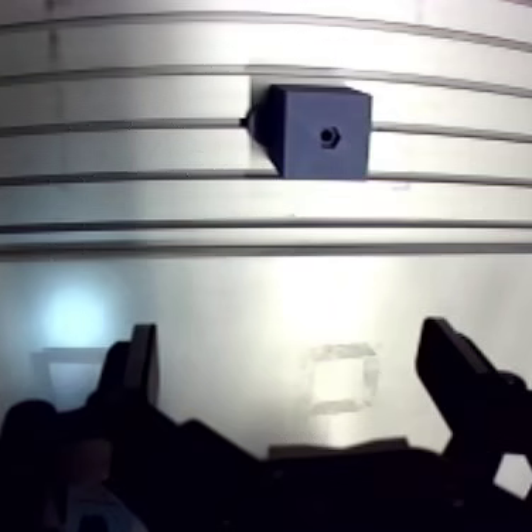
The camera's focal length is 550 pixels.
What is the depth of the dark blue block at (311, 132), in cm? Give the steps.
Physical size ≈ 7.5 cm
Edge pixels: (310, 177), (313, 86)
Apparent size = √((313 - 310)² + (177 - 86)²) = 91 px
Distance = focal length · physical size / apparent size = 550 · 7.5 / 91 = 45.3 cm
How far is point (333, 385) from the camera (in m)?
0.606
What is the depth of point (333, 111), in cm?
41.8
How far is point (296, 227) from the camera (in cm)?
53.7
